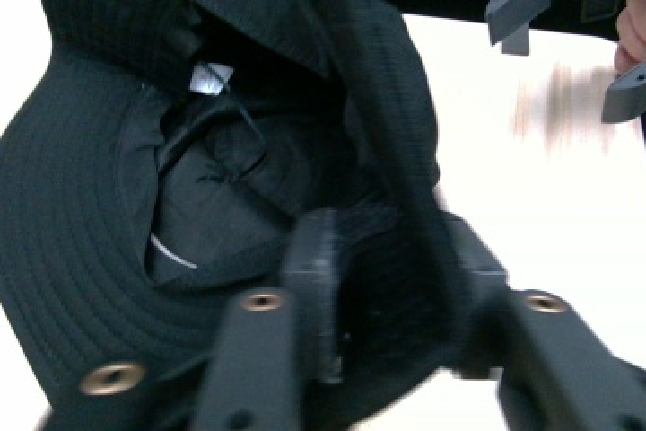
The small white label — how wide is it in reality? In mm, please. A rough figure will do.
Looks like 23mm.
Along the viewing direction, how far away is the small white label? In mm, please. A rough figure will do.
256mm, roughly.
